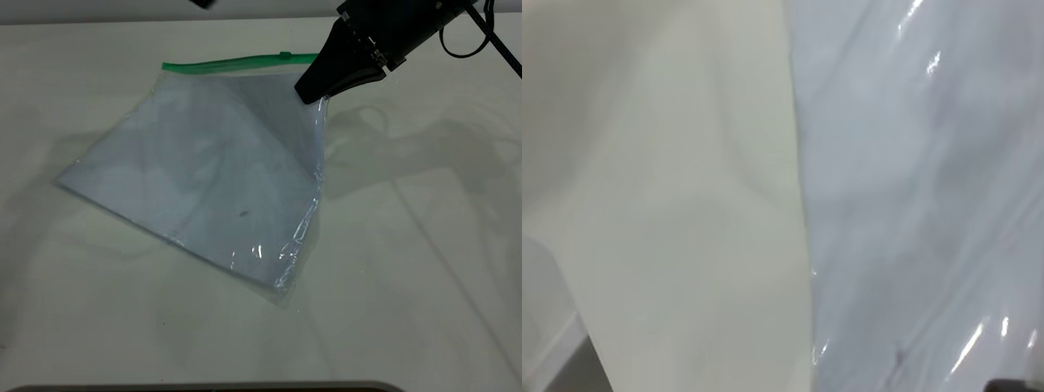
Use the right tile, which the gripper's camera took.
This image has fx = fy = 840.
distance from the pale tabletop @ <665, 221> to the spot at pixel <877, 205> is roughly 0.12 m
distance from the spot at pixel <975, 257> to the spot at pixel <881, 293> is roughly 0.04 m
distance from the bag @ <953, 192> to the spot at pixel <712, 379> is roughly 0.14 m
